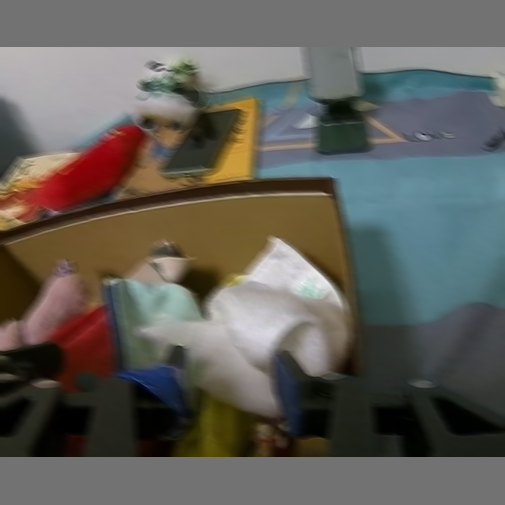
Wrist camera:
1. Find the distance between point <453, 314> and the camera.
29.8 cm
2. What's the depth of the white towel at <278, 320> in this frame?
21.7 cm
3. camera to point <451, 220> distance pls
37.8 cm
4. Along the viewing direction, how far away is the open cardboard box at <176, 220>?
33.7 cm
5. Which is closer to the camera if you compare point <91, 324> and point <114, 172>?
point <91, 324>
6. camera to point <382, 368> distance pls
29.3 cm
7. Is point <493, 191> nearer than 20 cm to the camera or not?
no
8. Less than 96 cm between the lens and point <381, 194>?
yes
